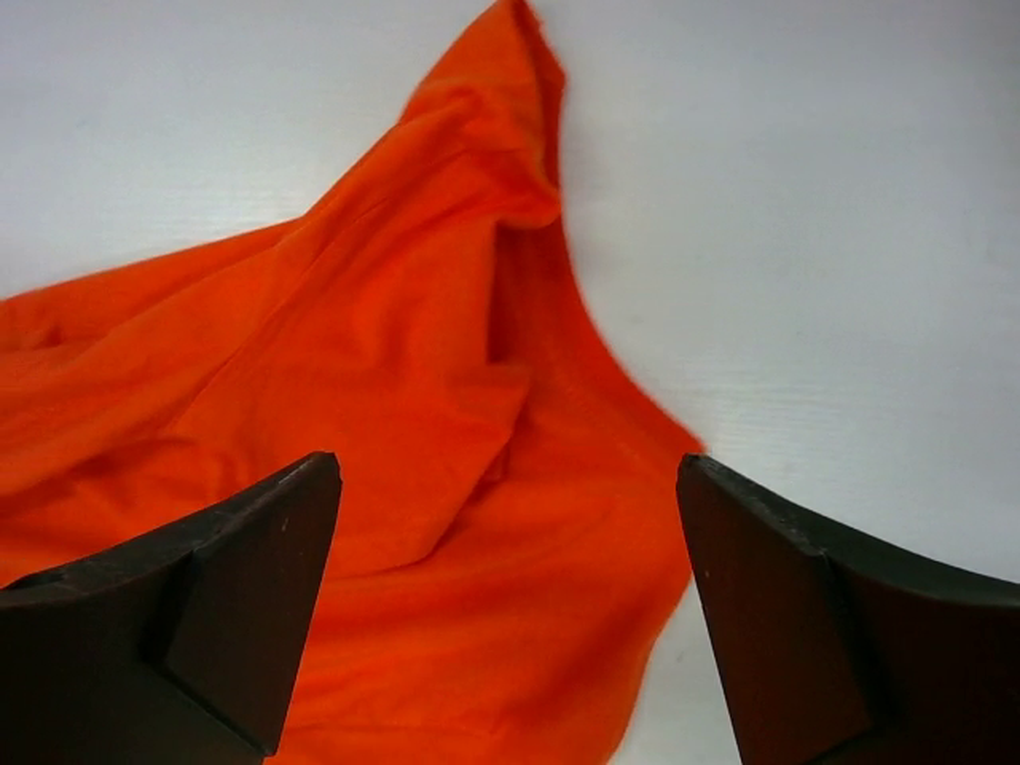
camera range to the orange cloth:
25.8cm
